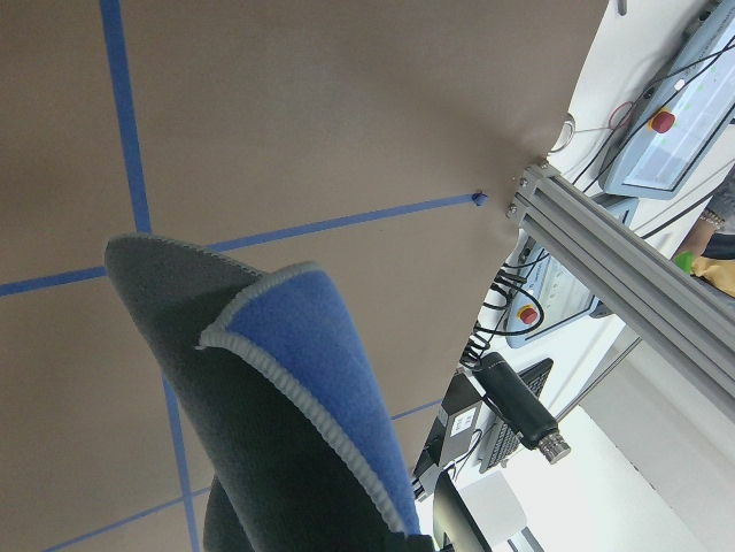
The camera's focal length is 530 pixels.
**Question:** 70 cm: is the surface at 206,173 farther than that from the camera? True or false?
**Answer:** False

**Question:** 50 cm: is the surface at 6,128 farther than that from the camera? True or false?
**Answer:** False

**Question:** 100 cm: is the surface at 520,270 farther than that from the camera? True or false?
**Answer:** False

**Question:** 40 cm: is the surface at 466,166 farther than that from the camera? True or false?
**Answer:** True

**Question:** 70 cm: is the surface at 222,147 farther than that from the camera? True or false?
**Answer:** False

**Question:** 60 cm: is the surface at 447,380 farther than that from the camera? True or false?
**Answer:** True

